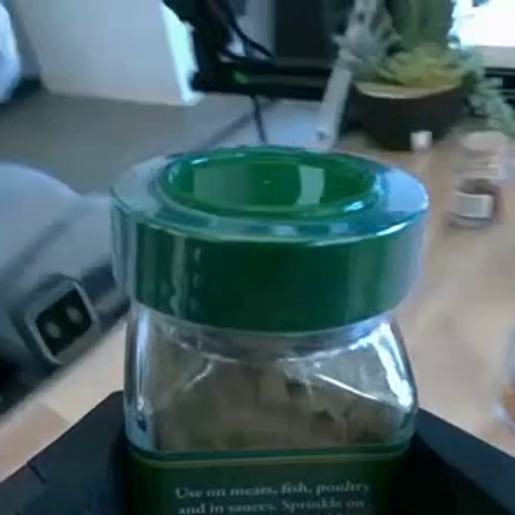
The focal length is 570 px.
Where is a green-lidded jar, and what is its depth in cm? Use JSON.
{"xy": [269, 234], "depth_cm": 6.5}
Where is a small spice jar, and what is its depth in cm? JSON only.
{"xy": [480, 169], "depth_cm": 42.0}
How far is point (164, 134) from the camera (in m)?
2.690
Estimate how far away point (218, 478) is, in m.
0.078
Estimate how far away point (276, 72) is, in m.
0.709
